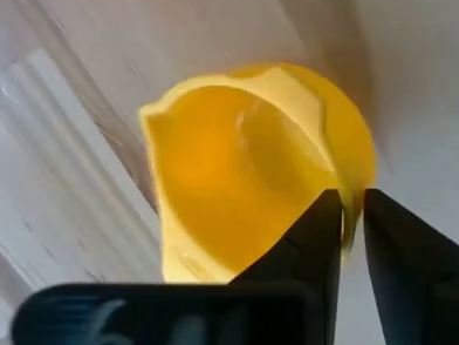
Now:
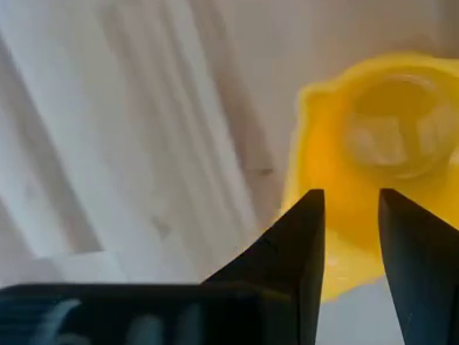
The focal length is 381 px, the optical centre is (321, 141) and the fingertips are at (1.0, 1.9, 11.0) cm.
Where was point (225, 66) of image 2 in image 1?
[103, 111]
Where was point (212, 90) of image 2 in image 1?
[100, 135]
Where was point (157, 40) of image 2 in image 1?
[35, 100]
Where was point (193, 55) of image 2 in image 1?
[71, 107]
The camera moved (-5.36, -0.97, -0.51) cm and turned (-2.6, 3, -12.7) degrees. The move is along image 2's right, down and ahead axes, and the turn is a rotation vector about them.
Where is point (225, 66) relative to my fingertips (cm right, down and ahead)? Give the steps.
Same point in image 1: (103, 111)
Lens distortion: small
Without the rotation = (103, 111) rotated by (2.6, -3, 12.7) degrees = (89, 41)
Shift in x = 89 − 225 = -136 px
Pixels from centre = 89 − 321 = -232 px
Depth = (focal length × move right − pixels from centre × move ahead) / shift = (381 × (-5.36) − (-232) × (-0.51)) / (-136) = (-2042.16 − 118.32) / (-136) = -2160.48 / (-136) = 15.9 cm
Right of the camera = (x − centre x) × depth / focal length = (225 − 321) × 15.9 / 381 = -4.0 cm
Down from the camera = (y − centre y) × depth / focal length = (66 − 141) × 15.9 / 381 = -3.1 cm
Offset = (right, down, depth) − fingertips = (-4.0, -3.1, 15.9) − (1.0, 1.9, 11.0) = (-5.0, -5.0, 4.9) cm
Between the fingers? no
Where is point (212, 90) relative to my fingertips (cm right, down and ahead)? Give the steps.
Same point in image 1: (100, 135)
Lens distortion: small
Without the rotation = (100, 135) rotated by (2.6, -3, 12.7) degrees = (81, 65)
Shift in x = 81 − 212 = -131 px
Pixels from centre = 81 − 321 = -240 px
Depth = (focal length × move right − pixels from centre × move ahead) / shift = (381 × (-5.36) − (-240) × (-0.51)) / (-131) = (-2042.16 − 122.4) / (-131) = -2164.56 / (-131) = 16.5 cm
Right of the camera = (x − centre x) × depth / focal length = (212 − 321) × 16.5 / 381 = -4.7 cm
Down from the camera = (y − centre y) × depth / focal length = (90 − 141) × 16.5 / 381 = -2.2 cm
Offset = (right, down, depth) − fingertips = (-4.7, -2.2, 16.5) − (1.0, 1.9, 11.0) = (-5.7, -4.1, 5.5) cm
Between the fingers? no
